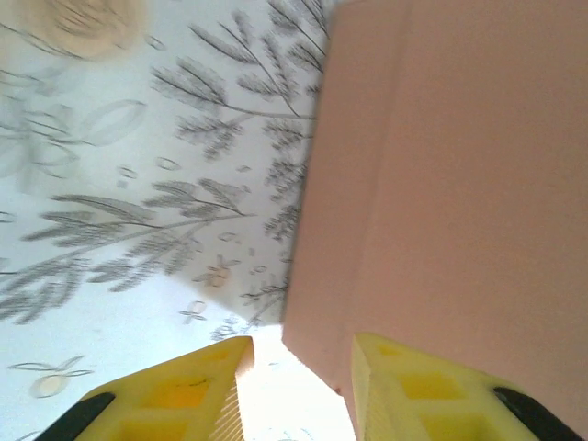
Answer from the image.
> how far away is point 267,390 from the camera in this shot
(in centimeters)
Somewhere near 18.1 cm.
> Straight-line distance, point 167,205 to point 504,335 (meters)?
The distance is about 0.112 m.
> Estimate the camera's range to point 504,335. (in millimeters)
That's 99 mm.
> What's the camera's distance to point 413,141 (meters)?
It's roughly 0.121 m from the lens.
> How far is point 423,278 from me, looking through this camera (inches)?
4.6 in or so.
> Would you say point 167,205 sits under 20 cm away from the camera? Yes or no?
Yes
